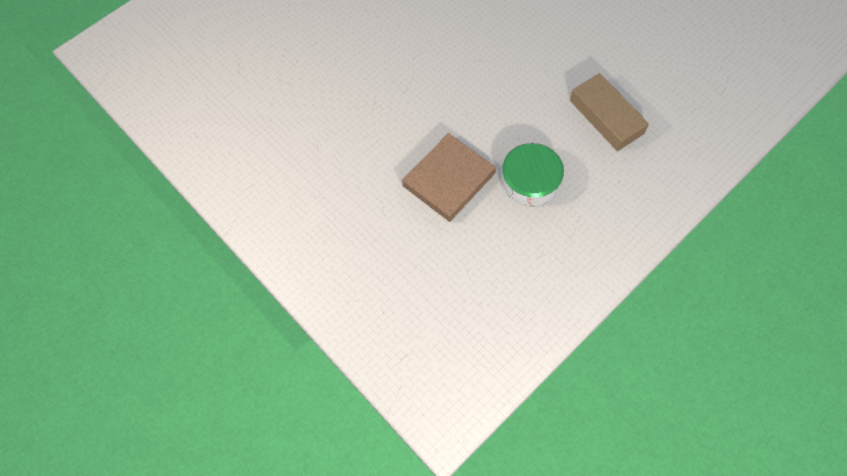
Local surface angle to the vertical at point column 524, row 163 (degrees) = 90
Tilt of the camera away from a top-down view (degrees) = 23
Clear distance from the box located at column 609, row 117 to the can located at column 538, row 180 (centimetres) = 8.7
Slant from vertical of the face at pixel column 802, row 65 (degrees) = 90
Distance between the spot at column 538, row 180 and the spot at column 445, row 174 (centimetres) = 12.8
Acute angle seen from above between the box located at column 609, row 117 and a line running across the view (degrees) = 56
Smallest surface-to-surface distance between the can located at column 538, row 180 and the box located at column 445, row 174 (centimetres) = 0.9
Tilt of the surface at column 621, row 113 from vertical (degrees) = 90
